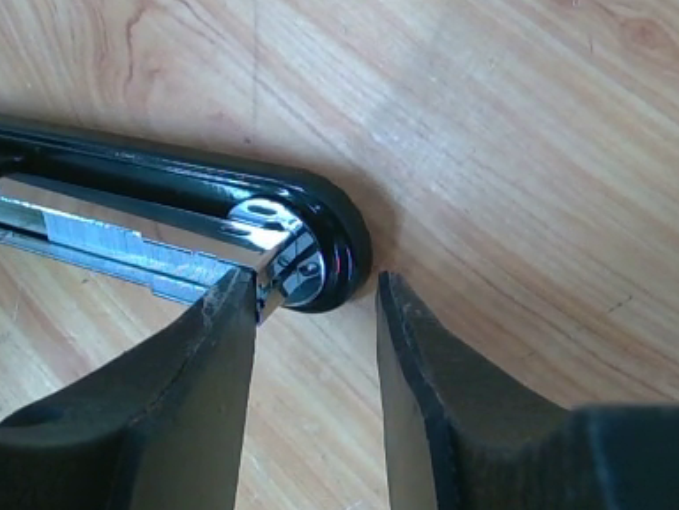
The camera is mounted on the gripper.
The photo places the spot at (x=603, y=340) at a depth of 0.148 m.
The spot at (x=144, y=431) sits 0.070 m from the camera.
Looking at the spot at (x=91, y=457) and the spot at (x=400, y=115), what sits nearer the lens is the spot at (x=91, y=457).
The z-distance from the camera to the spot at (x=395, y=344) is 0.106 m.
A straight line from the spot at (x=603, y=340) to the spot at (x=144, y=431) would be 0.109 m long.
